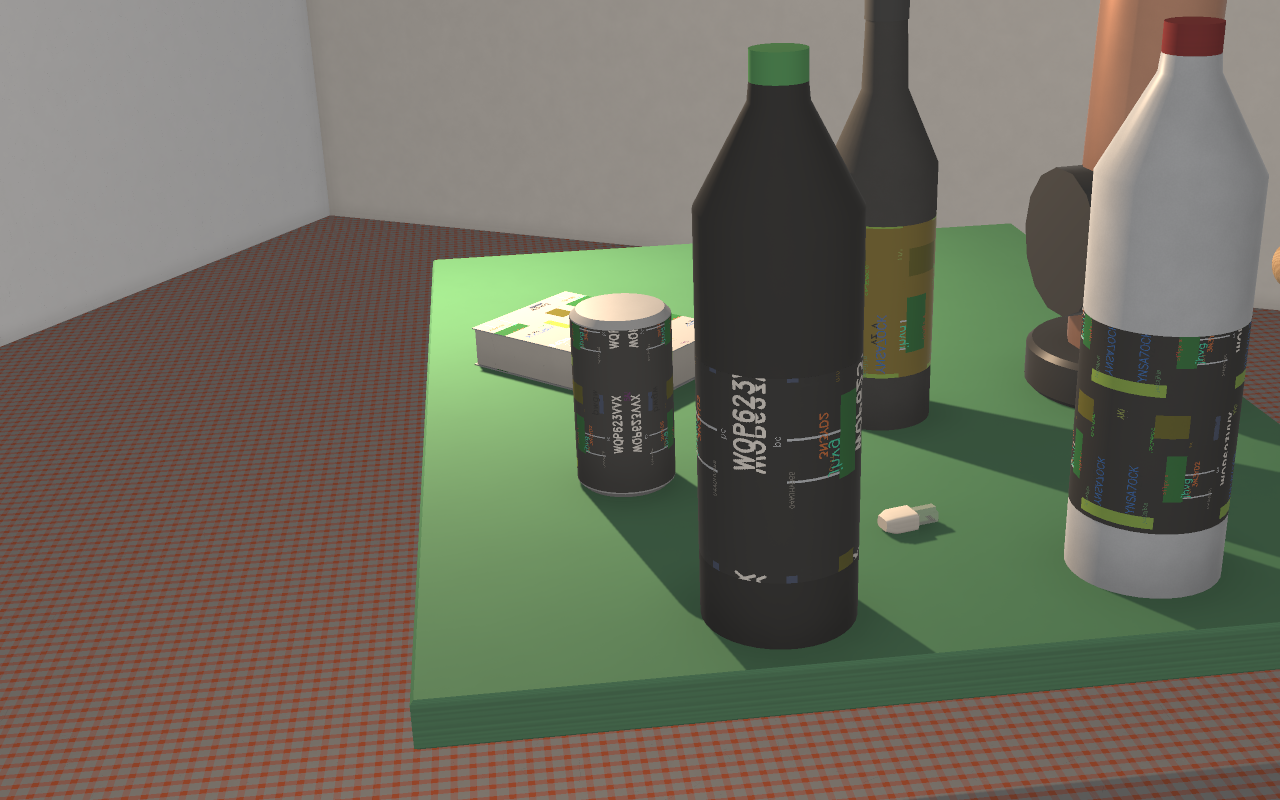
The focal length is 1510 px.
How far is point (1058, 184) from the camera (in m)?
1.09
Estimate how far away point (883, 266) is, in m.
1.04
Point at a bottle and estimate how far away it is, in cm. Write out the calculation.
Position in the image: (779, 368)
Endpoints: (779, 43), (779, 649)
Size in the image = 649 - 43 = 606 px
Actual size ≈ 31.5 cm
Distance from the camera = focal length * actual size / size in the image = 1510 * 31.5 / 606 = 78.5 cm
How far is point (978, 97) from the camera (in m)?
4.25
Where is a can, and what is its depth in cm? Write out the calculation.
Position in the image: (623, 393)
Endpoints: (619, 293), (625, 496)
Size in the image = sqrt((625 - 619)^2 + (496 - 293)^2) = 203 px
Actual size ≈ 13.3 cm
Distance from the camera = focal length * actual size / size in the image = 1510 * 13.3 / 203 = 98.9 cm
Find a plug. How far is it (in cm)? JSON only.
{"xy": [907, 518], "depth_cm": 92.8}
